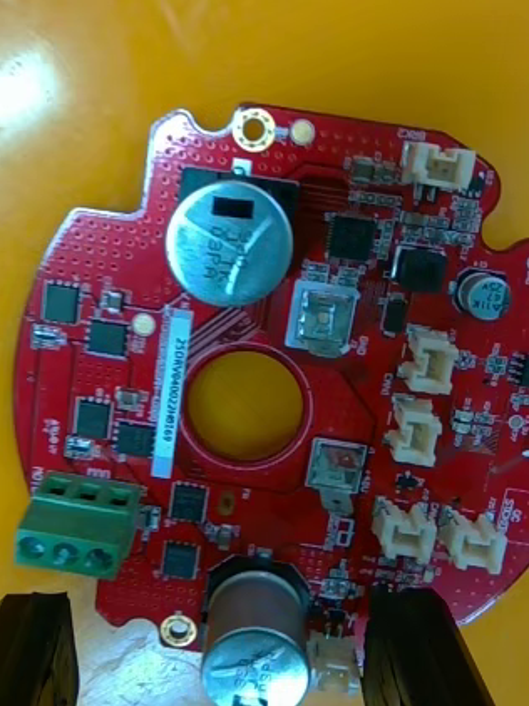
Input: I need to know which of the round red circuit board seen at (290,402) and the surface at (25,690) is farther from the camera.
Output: The round red circuit board seen at (290,402)
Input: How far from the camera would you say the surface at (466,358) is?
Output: 103mm
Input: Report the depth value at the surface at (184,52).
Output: 95mm
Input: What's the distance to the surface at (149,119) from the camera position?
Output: 97mm
